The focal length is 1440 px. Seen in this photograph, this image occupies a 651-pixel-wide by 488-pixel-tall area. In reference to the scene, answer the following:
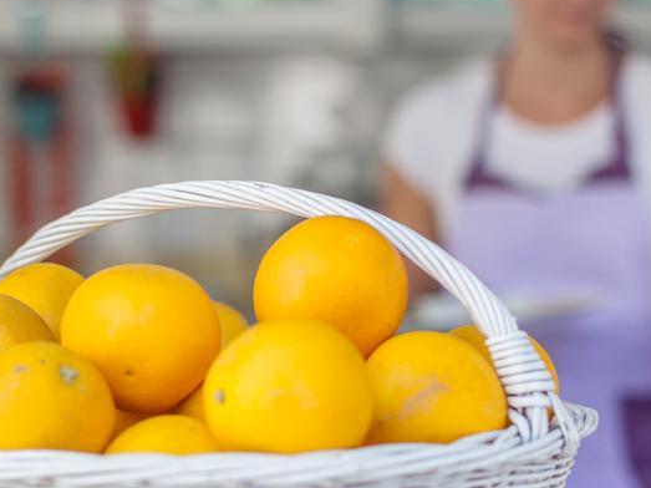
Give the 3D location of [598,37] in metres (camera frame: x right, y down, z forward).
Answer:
(0.45, -0.34, 2.39)

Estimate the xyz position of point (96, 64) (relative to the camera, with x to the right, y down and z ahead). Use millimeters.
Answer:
(-738, -580, 4611)

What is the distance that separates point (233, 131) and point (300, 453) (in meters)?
3.84

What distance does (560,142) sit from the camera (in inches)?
95.6

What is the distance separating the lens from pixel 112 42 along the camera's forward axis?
4.23 m

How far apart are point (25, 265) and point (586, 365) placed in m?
1.36

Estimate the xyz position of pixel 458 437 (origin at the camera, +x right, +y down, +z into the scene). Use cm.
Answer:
(8, 12, 89)

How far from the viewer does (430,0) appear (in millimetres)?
4265

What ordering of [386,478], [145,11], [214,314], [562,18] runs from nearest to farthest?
[386,478] < [214,314] < [562,18] < [145,11]

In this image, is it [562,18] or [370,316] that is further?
[562,18]

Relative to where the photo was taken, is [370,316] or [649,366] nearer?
[370,316]

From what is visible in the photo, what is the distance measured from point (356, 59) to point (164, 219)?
0.80 metres

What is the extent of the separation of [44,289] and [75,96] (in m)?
3.63

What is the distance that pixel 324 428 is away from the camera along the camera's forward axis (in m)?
0.83

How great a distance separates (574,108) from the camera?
7.93 ft

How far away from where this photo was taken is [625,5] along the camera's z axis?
4198mm

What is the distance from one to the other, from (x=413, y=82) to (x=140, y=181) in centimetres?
94

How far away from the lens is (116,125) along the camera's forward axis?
4634mm

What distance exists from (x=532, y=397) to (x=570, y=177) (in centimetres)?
156

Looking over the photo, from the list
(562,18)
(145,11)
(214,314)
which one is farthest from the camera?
(145,11)

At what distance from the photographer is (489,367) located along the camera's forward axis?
0.93 meters

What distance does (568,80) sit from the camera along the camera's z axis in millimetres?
2415

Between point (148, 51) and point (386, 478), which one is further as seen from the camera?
point (148, 51)
